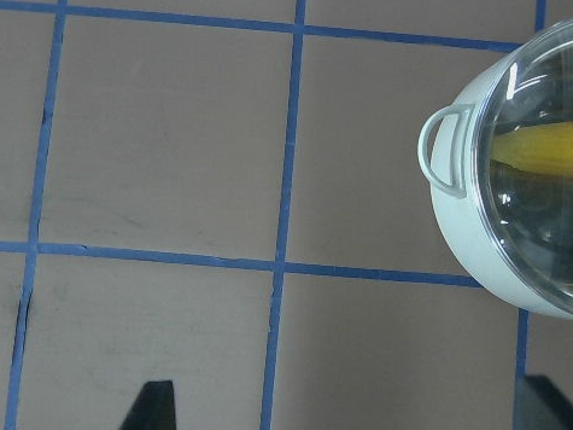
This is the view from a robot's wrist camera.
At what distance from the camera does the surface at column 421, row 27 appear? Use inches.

22 in or so.

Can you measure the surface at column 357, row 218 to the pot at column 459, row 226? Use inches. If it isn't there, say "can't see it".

~4 in

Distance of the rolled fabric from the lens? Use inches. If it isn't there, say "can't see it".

can't see it

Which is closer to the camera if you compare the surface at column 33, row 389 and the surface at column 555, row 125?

The surface at column 555, row 125, by the look of it.

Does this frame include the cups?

Nope

